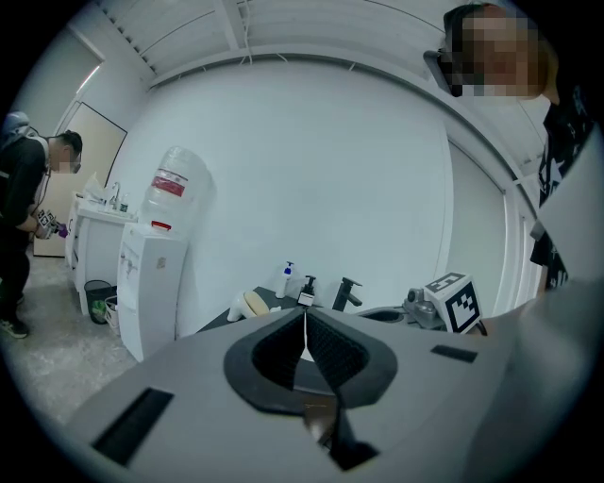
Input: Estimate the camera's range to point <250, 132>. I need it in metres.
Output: 0.779 metres
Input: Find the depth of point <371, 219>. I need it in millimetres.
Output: 699 millimetres
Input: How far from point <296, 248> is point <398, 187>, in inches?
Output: 27.0 inches
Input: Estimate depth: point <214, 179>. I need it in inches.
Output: 29.8 inches
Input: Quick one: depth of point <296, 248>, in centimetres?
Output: 70.1 centimetres
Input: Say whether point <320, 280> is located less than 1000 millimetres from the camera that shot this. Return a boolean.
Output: true
